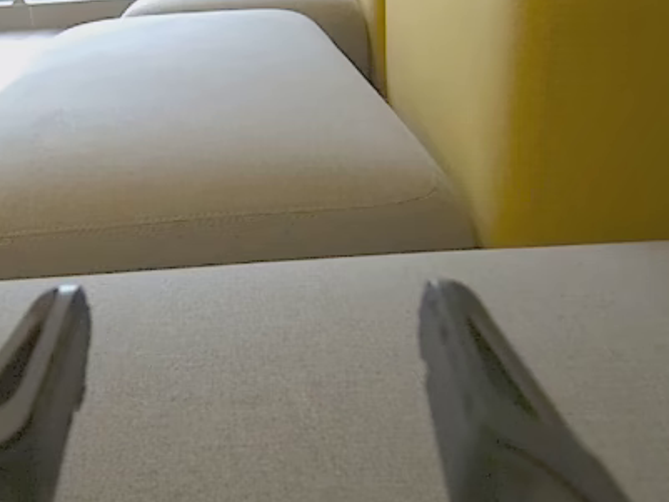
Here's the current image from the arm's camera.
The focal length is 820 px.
(1) How far into the scene is pixel <289, 197>, counting from the camera?
A: 51 in B: 92 in C: 29 in
Solution: C
(2) Depth to pixel <134, 80>, please.
A: 28 in B: 42 in
Solution: B
(3) Is it the case that pixel <349, 179> is closer to the camera than pixel <252, 282>?
A: No B: Yes
Solution: A
